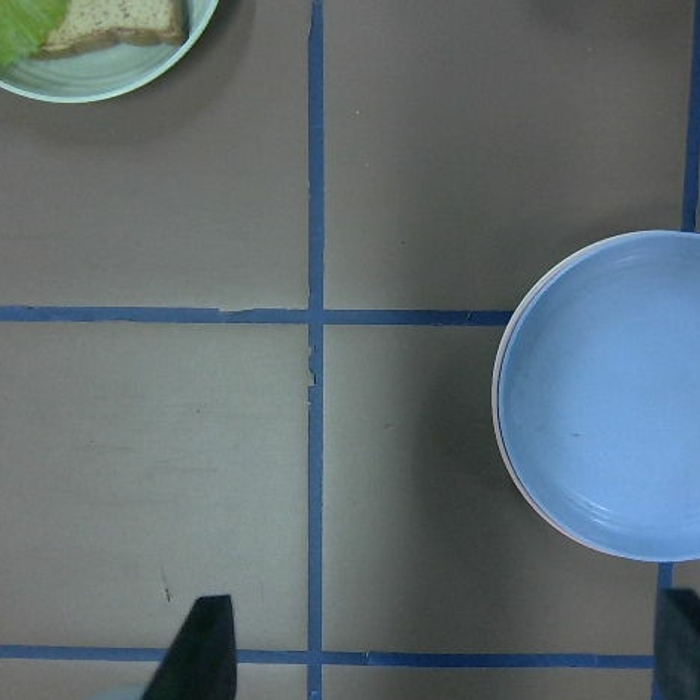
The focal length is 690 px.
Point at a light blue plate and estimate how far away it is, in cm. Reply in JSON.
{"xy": [662, 386], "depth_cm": 45.6}
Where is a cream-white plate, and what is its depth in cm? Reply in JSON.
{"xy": [100, 75], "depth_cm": 43.4}
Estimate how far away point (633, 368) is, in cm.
45.5
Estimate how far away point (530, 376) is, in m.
0.45
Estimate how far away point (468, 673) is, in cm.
48.8
